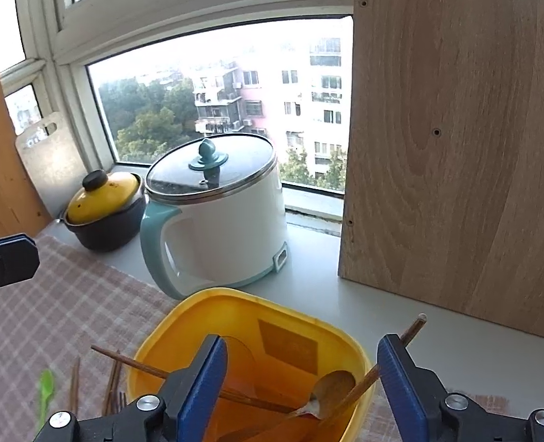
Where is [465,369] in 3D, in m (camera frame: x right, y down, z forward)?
(0.208, 0.157, 0.270)

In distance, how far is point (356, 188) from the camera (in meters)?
0.339

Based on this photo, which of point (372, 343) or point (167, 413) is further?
point (372, 343)

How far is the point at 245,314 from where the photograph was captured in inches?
9.02

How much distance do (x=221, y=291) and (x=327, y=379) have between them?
0.099 metres

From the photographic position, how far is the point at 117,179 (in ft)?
1.714

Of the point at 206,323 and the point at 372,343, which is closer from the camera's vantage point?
the point at 206,323

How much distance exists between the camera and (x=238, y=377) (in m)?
0.266

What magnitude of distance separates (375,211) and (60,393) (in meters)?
0.454

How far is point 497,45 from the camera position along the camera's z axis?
0.641 ft

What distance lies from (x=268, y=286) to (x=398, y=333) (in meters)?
0.176

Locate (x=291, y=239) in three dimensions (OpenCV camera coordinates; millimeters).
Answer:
(29, 28, 482)

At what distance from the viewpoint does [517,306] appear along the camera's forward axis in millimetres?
280

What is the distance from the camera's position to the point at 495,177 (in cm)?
24.9

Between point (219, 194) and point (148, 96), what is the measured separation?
41.2cm

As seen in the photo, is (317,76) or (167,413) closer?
(167,413)

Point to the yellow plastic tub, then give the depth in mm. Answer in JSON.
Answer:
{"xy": [260, 392], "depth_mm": 284}

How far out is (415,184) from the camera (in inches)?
11.80

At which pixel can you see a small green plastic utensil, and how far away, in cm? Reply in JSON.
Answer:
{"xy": [44, 393], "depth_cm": 29.6}

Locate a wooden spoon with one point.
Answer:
(309, 406)
